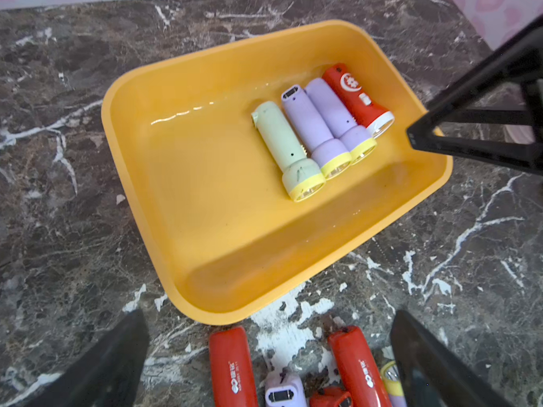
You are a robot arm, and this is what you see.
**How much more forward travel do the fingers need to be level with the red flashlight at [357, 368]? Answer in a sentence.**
The forward distance from the fingertips along the tool axis to the red flashlight at [357, 368] is 82 mm.

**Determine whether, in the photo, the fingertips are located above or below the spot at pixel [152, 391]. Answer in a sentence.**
In the photo, the fingertips are above the spot at pixel [152, 391].

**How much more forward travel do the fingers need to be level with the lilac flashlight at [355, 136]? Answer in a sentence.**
The forward distance from the fingertips along the tool axis to the lilac flashlight at [355, 136] is 257 mm.

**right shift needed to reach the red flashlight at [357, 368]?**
Yes.

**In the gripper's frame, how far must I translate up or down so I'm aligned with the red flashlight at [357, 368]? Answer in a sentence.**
The gripper's vertical error to the red flashlight at [357, 368], expressed in its own frame, is 178 mm down.

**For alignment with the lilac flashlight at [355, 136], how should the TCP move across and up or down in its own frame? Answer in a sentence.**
The alignment correction needed for the lilac flashlight at [355, 136] in the end effector's frame is 109 mm right and 29 mm down.

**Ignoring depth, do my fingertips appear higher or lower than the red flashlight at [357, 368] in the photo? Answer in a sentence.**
In the photo, the fingertips appear higher than the red flashlight at [357, 368].

